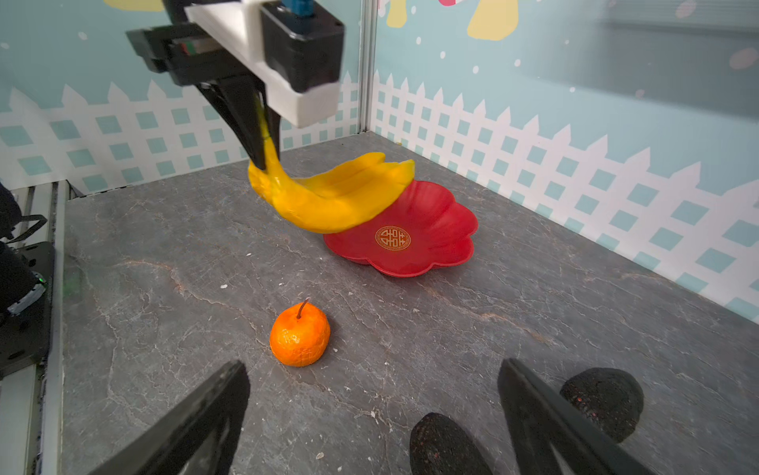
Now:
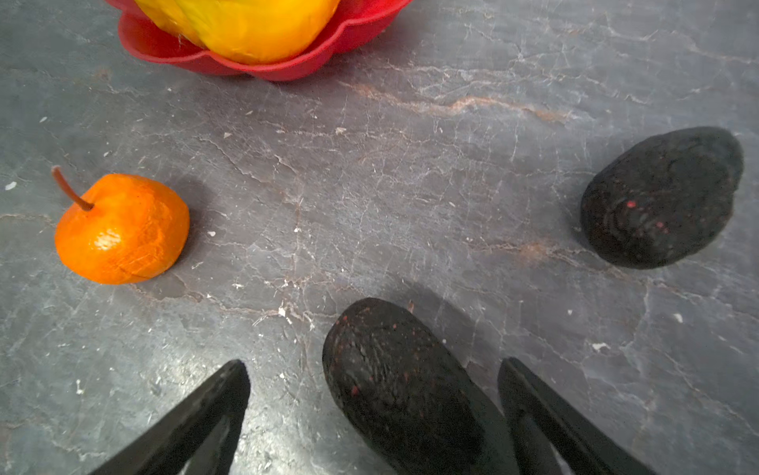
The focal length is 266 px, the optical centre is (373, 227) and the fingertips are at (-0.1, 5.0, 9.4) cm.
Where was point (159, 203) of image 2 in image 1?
[327, 324]
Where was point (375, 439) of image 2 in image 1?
out of view
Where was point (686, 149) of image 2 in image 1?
[606, 378]
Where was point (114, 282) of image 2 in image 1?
[290, 362]
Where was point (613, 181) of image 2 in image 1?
[571, 385]
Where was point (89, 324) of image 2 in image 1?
[254, 385]
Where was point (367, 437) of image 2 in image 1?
out of view
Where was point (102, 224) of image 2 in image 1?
[304, 328]
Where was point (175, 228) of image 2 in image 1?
[326, 341]
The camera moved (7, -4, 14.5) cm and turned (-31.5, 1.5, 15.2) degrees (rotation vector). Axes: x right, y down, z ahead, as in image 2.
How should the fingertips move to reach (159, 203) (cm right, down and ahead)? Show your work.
Same point in image 1: (327, 324)
Lens distortion: small
Without the rotation = (327, 324) rotated by (31.5, -1.5, -15.2) degrees = (329, 184)
Shift in x = 329 - 159 = 170 px
Pixels from centre = 329 - 373 = -44 px
Depth = (focal length * move right - pixels from centre * move ahead) / shift = (266 * 7 - (-44) * 14.5) / 170 = (1862 - (-638)) / 170 = 2500 / 170 = 14.7 cm
Right of the camera = (x - centre x) * depth / focal length = (159 - 373) * 14.7 / 266 = -11.8 cm
Down from the camera = (y - centre y) * depth / focal length = (203 - 227) * 14.7 / 266 = -1.3 cm
From the fingertips = (right, down, depth) - fingertips = (-11.8, -1.3, 14.7) - (-0.1, 5.0, 9.4) = (-11.7, -6.3, 5.3) cm
Is that point where the fingertips would close? no
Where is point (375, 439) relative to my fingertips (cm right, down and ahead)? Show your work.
Same point in image 1: out of view, so can't triangulate
Depth by eye ~ 10.2 cm
Right of the camera ~ 0.1 cm
Down from the camera ~ 7.6 cm
From the fingertips = (right, down, depth) - fingertips = (0.1, 7.6, 10.2) - (-0.1, 5.0, 9.4) = (0.2, 2.6, 0.8) cm
Is that point where the fingertips would close? no
